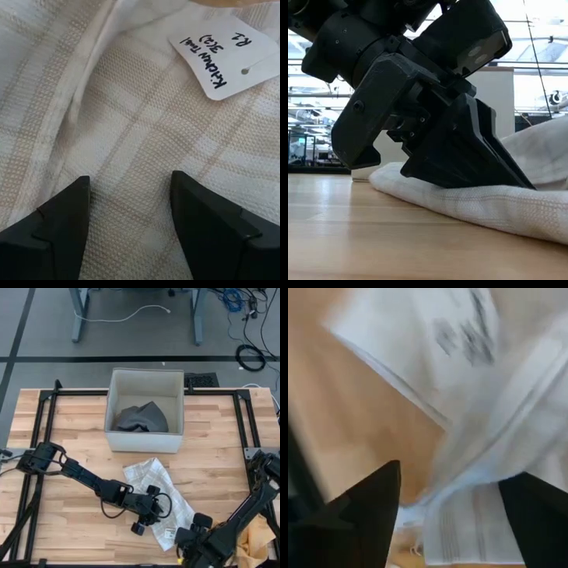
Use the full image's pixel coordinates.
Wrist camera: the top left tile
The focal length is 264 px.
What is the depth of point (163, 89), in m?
0.122
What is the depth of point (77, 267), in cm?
8.3
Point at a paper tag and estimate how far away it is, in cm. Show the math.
Location: (225, 60)
Endpoints: (195, 75), (260, 31)
Apparent span = √((260 − 195)² + (75 − 31)²) = 78 px
True span ≈ 3.6 cm
Distance from the camera = focal length × true span / apparent span = 264 × 3.6 / 78 = 12.2 cm
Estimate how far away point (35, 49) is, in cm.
10.8
